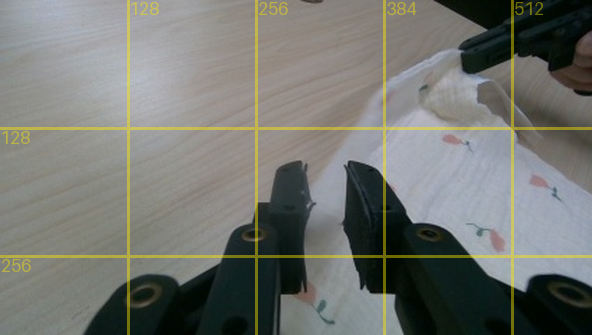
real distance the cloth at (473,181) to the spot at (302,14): 267 millimeters
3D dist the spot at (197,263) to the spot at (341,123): 153 millimeters
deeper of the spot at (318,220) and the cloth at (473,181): the cloth at (473,181)
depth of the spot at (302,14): 361 millimeters
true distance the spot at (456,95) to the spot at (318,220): 185 millimeters
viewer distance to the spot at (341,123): 247 millimeters
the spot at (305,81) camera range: 274 millimeters
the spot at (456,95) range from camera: 270 millimeters
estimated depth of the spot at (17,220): 145 millimeters
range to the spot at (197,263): 151 millimeters
